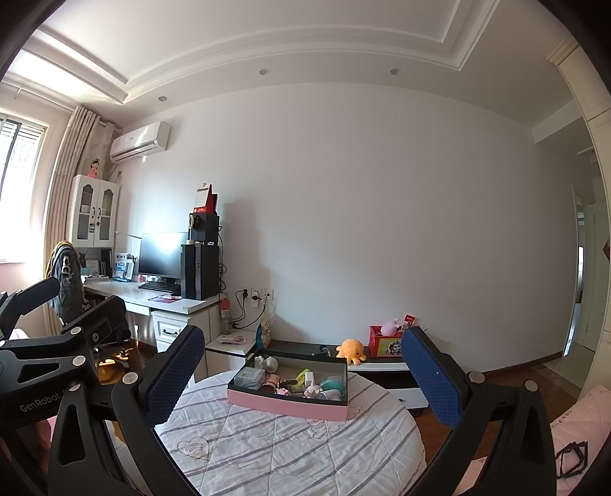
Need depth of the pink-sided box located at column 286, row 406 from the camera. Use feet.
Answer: 1.5
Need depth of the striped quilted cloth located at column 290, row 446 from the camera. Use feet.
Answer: 1.1
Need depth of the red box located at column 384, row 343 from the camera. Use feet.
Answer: 4.6
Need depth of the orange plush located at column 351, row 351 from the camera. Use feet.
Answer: 4.4
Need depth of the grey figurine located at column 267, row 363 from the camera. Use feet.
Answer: 2.1
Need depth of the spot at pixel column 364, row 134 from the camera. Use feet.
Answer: 5.3
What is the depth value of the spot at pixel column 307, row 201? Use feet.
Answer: 5.5
